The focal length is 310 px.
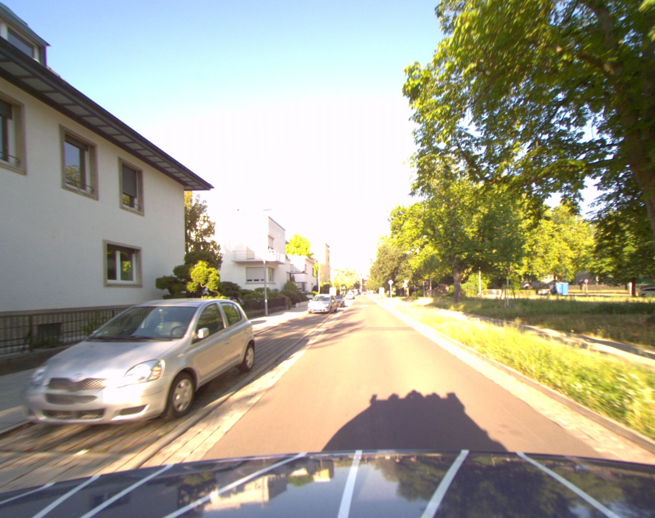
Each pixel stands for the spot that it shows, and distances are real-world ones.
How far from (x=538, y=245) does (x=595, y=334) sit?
5001 cm

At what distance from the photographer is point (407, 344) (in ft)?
32.6

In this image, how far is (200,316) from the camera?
511 centimetres

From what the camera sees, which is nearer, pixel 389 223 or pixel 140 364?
pixel 140 364

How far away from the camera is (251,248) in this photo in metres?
33.9

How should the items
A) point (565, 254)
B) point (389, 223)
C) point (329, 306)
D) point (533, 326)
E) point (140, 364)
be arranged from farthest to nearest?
point (565, 254), point (389, 223), point (329, 306), point (533, 326), point (140, 364)

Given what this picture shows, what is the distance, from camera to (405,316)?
65.4ft

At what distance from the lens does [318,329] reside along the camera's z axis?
14.7 m

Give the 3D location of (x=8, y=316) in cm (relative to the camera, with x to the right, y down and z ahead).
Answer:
(-857, 163, 931)

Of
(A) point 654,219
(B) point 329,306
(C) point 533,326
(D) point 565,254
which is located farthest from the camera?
(D) point 565,254

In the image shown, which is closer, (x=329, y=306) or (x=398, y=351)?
(x=398, y=351)

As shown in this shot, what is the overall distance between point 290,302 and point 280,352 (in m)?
19.6

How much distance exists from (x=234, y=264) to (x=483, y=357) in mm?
29925

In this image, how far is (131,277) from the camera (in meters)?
14.3

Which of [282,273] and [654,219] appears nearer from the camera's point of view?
[654,219]

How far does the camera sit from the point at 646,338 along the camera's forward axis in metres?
7.23

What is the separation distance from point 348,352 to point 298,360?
1.45m

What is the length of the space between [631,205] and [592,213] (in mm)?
1436

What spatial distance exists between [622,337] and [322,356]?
844cm

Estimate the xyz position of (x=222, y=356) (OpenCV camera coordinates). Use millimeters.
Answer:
(-1710, 1612, 5210)

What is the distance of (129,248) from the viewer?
1400cm

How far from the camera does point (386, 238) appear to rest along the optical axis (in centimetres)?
6333

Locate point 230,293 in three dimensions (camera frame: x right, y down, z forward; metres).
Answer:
(-7.60, 2.85, 25.71)
